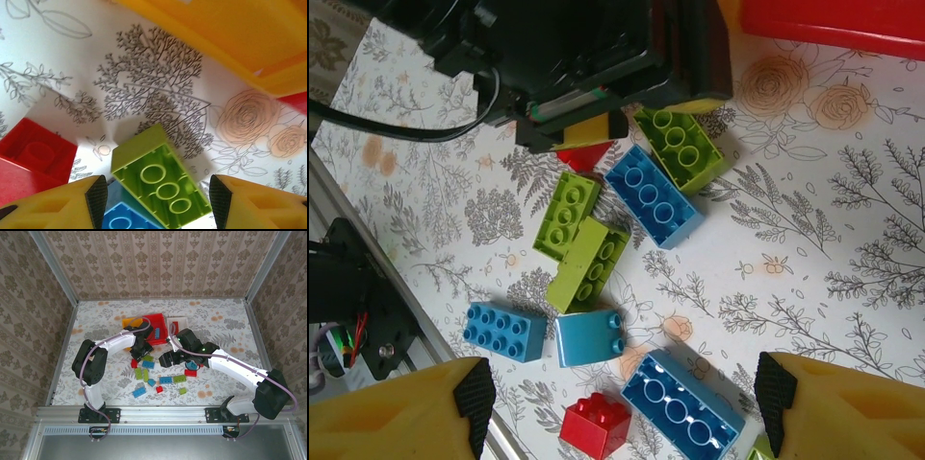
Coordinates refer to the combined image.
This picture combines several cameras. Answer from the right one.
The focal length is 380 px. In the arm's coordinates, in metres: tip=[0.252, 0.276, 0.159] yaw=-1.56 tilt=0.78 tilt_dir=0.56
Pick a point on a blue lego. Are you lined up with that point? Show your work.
Blue lego: pixel (684, 412)
Going straight down, the gripper lands at: (737, 333)
Offset right in the picture ≈ -0.029 m
Offset up in the picture ≈ -0.043 m
Picture right, in the arm's axes = (cos(yaw), sin(yaw)) = (cos(-1.56), sin(-1.56)) = (0.011, -1.000)
Picture up, in the arm's axes = (-sin(yaw), cos(yaw)) = (1.000, 0.011)
Move = offset right · picture right + offset up · picture up = -0.029 · (0.011, -1.000) + (-0.043) · (1.000, 0.011) = (-0.043, 0.029) m
Target = tip + move = (0.252, 0.276) + (-0.043, 0.029) = (0.209, 0.305) m
Length of the move = √((-0.043)² + 0.029²) = 0.052 m
Lined up (within 0.02 m)? 0.052 ≥ 0.02, so no
